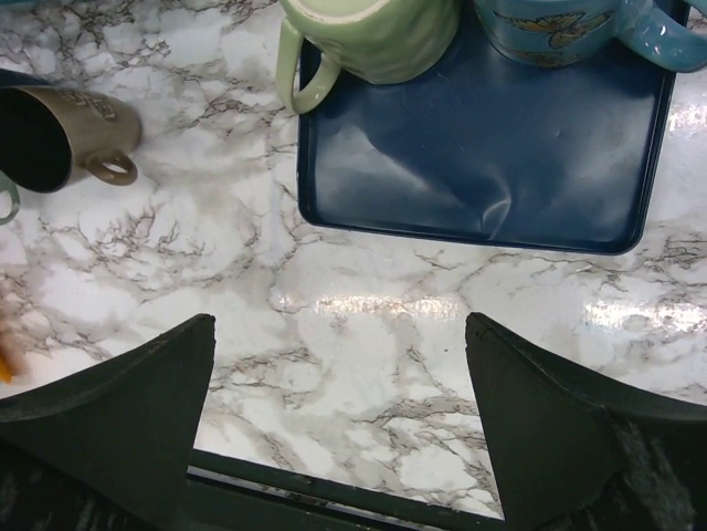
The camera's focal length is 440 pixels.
Should a hand pushing the blue butterfly mug at (548, 33) toward the gripper rest on its left side, camera's view? no
Suppose a fan blew on the blue tray at (489, 149) from the side that faces away from the centre of the picture. Which way would it get pushed, right or left? left
